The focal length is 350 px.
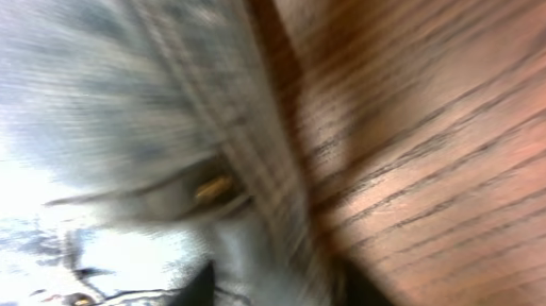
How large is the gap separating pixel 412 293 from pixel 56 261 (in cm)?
12.8

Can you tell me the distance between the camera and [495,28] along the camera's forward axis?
76 millimetres

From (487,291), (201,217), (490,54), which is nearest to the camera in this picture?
(490,54)

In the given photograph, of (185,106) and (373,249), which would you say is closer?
(185,106)

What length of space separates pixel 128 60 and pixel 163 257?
0.06 metres

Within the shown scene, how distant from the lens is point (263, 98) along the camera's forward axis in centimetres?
8.8

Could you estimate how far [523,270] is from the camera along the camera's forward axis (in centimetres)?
11.5

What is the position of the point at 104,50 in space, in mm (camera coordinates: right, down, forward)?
(-41, -25, 84)

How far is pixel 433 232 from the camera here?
11.2 centimetres

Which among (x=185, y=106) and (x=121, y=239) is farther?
(x=121, y=239)

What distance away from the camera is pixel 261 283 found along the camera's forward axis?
110 millimetres

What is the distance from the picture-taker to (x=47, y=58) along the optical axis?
0.283ft

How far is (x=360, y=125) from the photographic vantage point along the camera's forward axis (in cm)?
9.4

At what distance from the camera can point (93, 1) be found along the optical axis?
79 millimetres

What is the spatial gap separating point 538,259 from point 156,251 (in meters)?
0.12

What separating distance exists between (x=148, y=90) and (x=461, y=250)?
0.360 feet

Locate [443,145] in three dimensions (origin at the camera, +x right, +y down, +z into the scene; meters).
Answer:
(0.047, -0.002, 0.094)

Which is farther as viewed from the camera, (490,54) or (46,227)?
(46,227)

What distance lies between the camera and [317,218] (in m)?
0.11

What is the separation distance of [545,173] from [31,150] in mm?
146

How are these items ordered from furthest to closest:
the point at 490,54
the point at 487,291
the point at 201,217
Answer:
the point at 487,291 → the point at 201,217 → the point at 490,54

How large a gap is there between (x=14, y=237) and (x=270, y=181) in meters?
0.09

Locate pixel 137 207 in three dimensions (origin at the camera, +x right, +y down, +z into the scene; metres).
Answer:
(-0.040, 0.016, 0.104)
